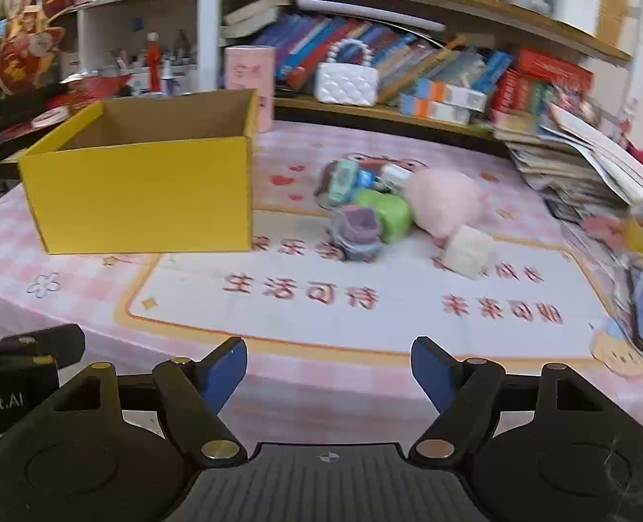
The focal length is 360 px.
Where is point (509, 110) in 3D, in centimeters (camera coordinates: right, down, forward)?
(43.6, -35.0, 72.0)

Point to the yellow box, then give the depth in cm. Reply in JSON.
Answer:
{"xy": [144, 191], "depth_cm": 29.5}

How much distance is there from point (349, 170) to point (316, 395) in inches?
11.54

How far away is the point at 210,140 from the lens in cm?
27.8

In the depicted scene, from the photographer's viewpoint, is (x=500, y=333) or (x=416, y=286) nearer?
(x=500, y=333)

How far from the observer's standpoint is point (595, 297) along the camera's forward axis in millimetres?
341

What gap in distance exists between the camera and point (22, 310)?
261mm

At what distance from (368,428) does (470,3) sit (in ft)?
2.533

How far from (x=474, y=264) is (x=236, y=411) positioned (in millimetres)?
261

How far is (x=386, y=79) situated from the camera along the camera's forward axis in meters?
0.709

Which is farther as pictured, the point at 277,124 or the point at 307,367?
the point at 277,124

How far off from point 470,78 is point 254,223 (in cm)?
61.1

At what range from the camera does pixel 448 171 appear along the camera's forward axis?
38.2 centimetres

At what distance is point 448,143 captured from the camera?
741mm

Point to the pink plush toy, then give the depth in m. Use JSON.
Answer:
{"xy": [445, 205], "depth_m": 0.365}

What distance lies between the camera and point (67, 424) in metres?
0.054

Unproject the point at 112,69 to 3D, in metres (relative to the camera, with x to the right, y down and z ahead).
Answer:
(-0.585, -0.530, 0.794)

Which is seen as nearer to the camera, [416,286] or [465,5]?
[416,286]

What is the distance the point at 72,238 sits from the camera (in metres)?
0.313
